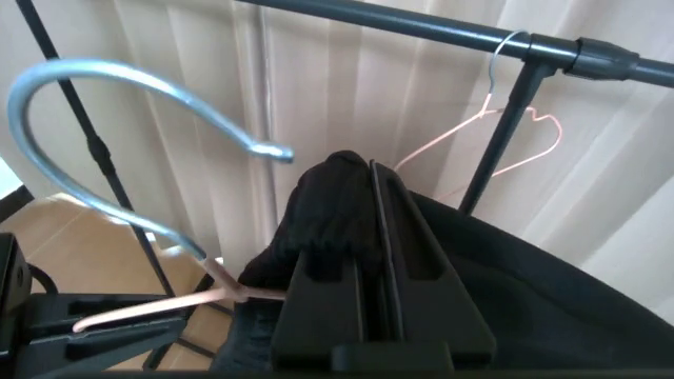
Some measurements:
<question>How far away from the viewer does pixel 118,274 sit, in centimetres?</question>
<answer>131.0 centimetres.</answer>
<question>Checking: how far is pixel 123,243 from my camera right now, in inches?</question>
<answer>The depth is 55.2 inches.</answer>
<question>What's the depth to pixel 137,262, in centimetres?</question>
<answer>Roughly 134.8 centimetres.</answer>
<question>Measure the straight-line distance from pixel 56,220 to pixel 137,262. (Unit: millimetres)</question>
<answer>~446 millimetres</answer>
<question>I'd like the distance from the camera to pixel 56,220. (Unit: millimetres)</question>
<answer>Maybe 1443 millimetres.</answer>
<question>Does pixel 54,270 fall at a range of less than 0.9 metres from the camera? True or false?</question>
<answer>false</answer>
